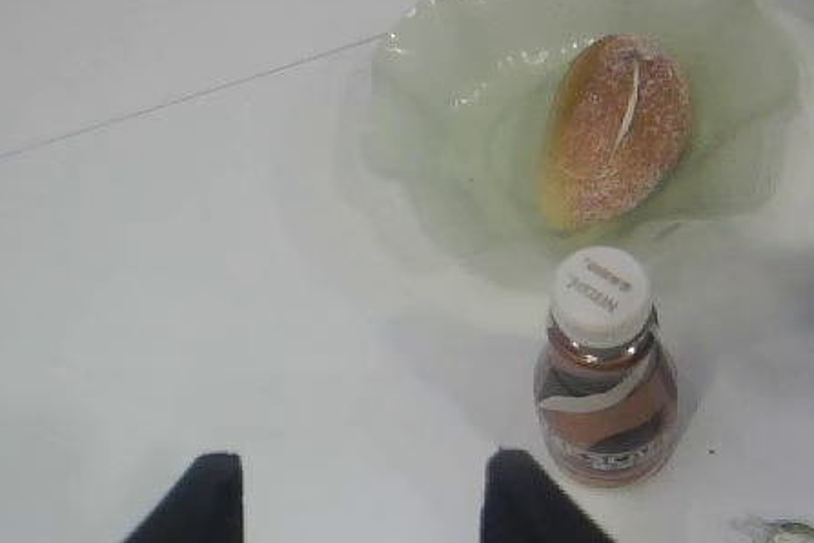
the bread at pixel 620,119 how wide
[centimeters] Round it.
Just about 7 centimeters.

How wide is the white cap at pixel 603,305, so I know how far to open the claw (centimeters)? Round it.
Just about 3 centimeters.

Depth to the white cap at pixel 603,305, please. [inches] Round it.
Around 11 inches.

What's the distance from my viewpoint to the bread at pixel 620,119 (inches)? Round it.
Maybe 17 inches.

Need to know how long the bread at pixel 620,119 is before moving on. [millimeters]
Around 98 millimeters, longest side.

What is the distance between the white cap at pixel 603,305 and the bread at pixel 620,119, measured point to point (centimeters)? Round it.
Looks like 18 centimeters.

